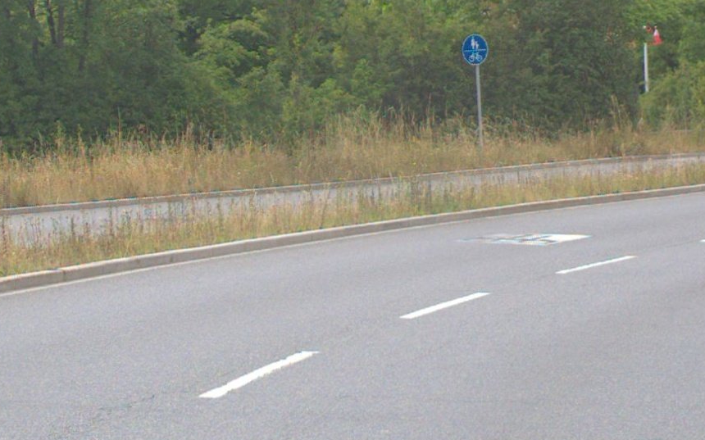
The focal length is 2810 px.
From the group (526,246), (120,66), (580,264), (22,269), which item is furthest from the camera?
(120,66)

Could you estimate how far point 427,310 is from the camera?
2197 cm

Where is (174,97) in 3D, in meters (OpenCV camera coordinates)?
(-3.44, -2.36, 54.15)

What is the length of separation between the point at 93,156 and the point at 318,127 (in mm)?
5776

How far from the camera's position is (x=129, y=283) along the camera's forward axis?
24.2m

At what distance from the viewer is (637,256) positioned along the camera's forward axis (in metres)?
29.4

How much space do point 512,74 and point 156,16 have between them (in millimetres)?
8594

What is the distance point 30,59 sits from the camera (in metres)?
54.2

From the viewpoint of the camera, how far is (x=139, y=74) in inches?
2111

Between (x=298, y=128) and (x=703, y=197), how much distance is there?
16.0 m

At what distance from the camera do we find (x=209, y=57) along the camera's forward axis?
58.8 metres

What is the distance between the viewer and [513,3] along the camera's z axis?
54.8 m

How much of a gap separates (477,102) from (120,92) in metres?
9.23

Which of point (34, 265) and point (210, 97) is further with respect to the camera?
point (210, 97)

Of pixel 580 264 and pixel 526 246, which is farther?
pixel 526 246

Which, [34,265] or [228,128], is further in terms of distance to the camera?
[228,128]

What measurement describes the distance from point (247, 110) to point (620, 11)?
10845 millimetres

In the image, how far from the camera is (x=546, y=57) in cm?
6181

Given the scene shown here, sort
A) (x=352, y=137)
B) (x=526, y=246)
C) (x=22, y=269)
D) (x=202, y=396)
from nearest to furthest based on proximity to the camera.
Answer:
(x=202, y=396) < (x=22, y=269) < (x=526, y=246) < (x=352, y=137)

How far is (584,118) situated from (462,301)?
38755mm

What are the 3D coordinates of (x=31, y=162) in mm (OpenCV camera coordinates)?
(-5010, -893, 43833)

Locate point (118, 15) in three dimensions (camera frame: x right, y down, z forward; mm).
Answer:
(-4446, -3854, 53359)

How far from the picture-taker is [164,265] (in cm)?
2654
